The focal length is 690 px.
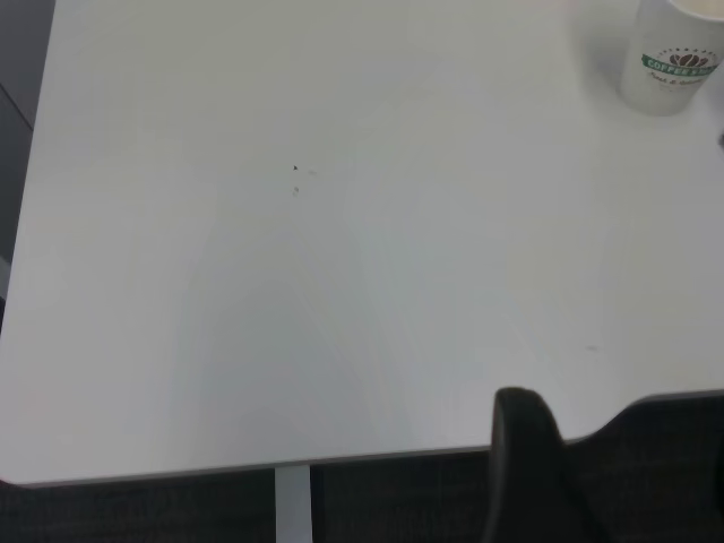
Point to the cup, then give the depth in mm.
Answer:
[672,68], 559 mm

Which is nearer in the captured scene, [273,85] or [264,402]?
[264,402]

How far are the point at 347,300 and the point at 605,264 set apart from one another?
0.668 feet

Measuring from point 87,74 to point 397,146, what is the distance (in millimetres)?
295

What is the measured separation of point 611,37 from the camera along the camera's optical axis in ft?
2.101

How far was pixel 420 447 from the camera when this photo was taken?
487 millimetres

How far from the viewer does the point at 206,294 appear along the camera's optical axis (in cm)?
54.2

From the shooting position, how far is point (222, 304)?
21.17 inches

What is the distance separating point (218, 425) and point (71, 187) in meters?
0.249

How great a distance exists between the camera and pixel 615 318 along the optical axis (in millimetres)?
525

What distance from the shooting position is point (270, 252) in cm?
55.6

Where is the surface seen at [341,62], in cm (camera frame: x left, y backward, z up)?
(2.6, -63.8, 20.0)

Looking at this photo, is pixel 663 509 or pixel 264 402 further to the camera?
pixel 663 509

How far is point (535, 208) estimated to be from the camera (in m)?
0.567

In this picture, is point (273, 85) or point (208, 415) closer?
point (208, 415)

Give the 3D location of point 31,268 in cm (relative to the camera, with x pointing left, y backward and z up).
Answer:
(26.9, -55.5, 0.9)

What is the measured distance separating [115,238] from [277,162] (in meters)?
0.146

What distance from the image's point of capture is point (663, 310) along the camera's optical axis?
0.526m
